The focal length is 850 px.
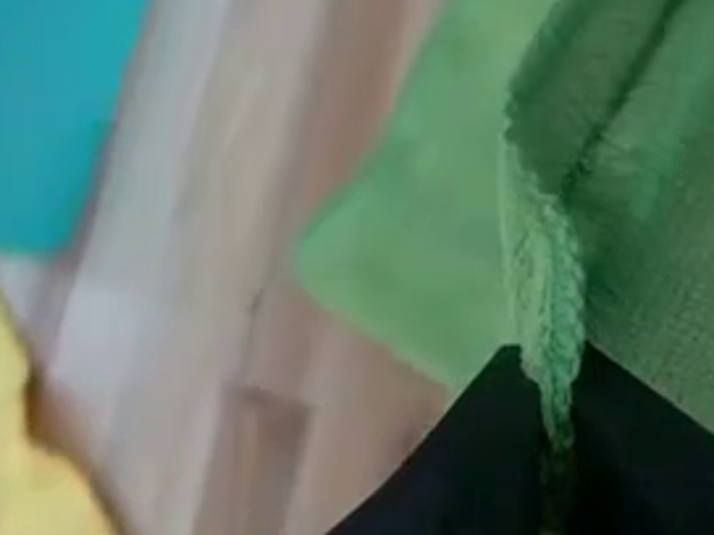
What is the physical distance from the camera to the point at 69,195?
34.0cm

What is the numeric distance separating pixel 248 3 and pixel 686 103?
0.188 meters

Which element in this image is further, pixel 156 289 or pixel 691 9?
pixel 156 289

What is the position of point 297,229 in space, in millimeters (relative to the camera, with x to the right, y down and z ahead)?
(-17, -12, 267)

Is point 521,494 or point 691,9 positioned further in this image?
point 691,9

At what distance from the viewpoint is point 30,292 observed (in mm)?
351

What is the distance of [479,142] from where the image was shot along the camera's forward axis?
0.749 ft

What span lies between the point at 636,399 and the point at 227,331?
20.3cm

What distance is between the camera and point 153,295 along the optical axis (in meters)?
0.303

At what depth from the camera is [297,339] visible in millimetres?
256

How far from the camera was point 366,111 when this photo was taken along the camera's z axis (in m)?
0.261

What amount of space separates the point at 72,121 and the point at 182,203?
0.067m

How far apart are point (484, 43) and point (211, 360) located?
0.425 feet

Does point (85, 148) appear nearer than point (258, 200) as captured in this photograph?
No

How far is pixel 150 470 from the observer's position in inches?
11.07

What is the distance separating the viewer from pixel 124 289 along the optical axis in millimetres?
313

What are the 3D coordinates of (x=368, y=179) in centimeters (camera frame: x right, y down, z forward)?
(0.4, -2.6, 25.2)
